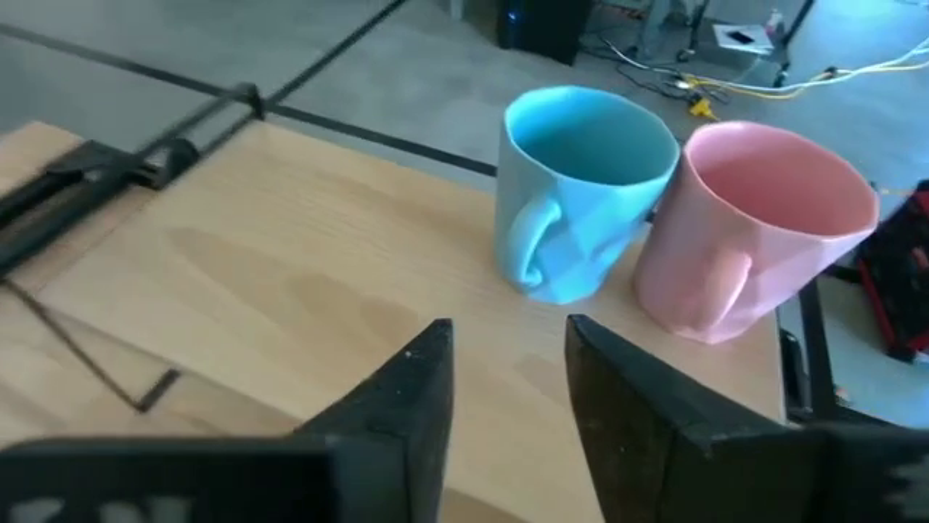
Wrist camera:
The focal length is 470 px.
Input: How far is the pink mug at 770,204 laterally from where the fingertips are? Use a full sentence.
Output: The off-center distance of the pink mug at 770,204 from the gripper centerline is 0.158 m right.
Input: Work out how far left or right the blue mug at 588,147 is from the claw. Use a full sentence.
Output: The left/right displacement of the blue mug at 588,147 relative to the tool tip is 0.064 m right.
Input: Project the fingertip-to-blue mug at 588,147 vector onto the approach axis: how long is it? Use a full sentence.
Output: Depth-wise, along the approach, the blue mug at 588,147 lies in front of the fingers by 0.189 m.
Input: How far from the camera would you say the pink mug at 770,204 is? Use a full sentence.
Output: The depth of the pink mug at 770,204 is 0.257 m.
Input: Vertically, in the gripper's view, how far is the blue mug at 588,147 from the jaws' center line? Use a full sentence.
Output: According to the wrist camera, the blue mug at 588,147 sits relative to the claw's center line at 0.022 m up.
